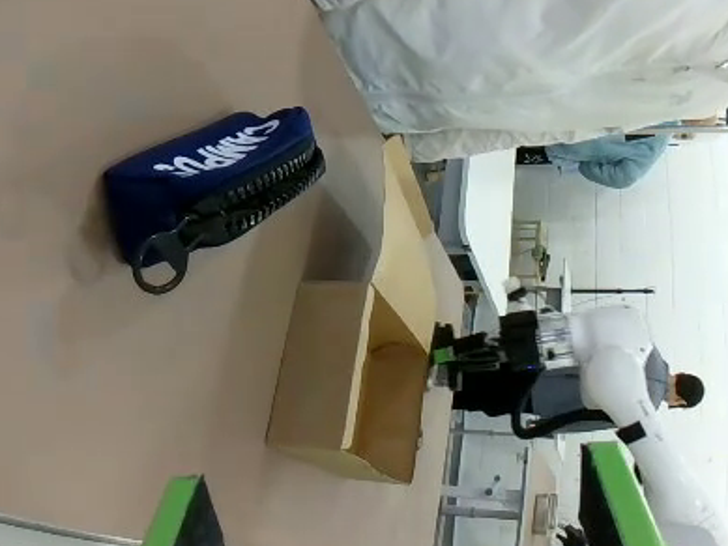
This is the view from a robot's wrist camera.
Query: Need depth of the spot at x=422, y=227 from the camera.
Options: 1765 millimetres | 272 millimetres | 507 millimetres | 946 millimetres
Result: 946 millimetres
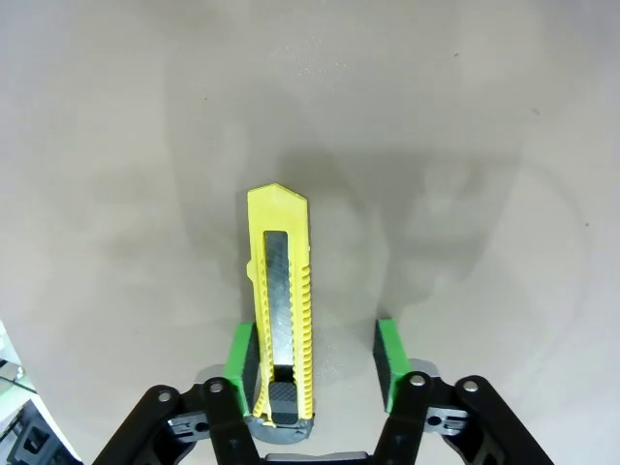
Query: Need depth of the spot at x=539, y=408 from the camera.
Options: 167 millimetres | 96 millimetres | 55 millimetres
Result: 167 millimetres
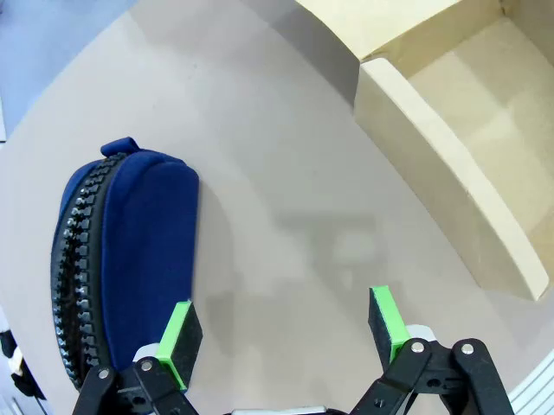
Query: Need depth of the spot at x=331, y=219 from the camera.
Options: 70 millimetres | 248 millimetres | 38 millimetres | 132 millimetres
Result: 248 millimetres
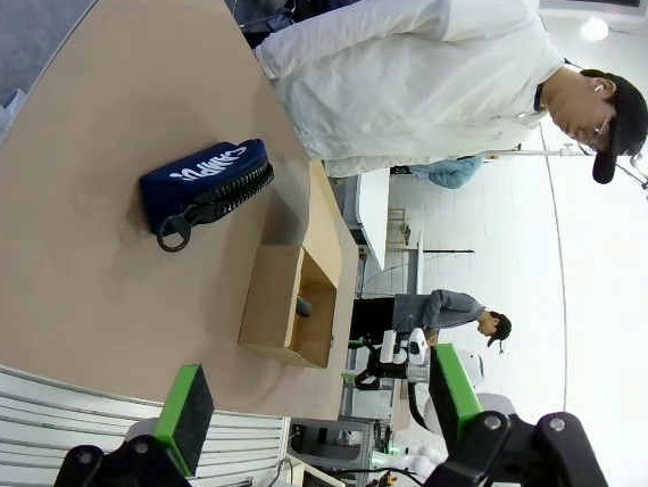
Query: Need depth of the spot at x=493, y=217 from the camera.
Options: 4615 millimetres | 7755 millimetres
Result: 4615 millimetres
